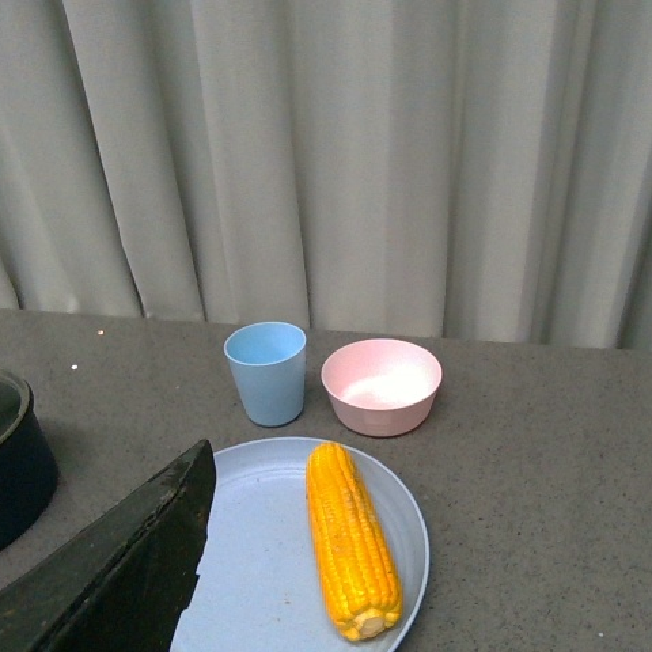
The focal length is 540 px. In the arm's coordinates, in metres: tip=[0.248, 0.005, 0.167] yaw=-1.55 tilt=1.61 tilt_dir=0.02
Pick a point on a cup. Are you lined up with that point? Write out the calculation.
Cup: at (266, 372)
Spot straight below the gripper: below the image
Gap right in the image ≈ -0.118 m
Gap up in the image ≈ 0.339 m
Image right, in the arm's axes = (cos(yaw), sin(yaw)) = (cos(-1.55), sin(-1.55)) = (0.021, -1.000)
Image up, in the arm's axes = (-sin(yaw), cos(yaw)) = (1.000, 0.021)
Move = gap right × image right + gap up × image up = -0.118 × (0.021, -1.000) + 0.339 × (1.000, 0.021) = (0.337, 0.125) m
Target = tip + move = (0.248, 0.005) + (0.337, 0.125) = (0.585, 0.130) m
Distance to move = √(0.337² + 0.125²) = 0.359 m
Lined up (within 0.02 m)? 0.359 ≥ 0.02, so no
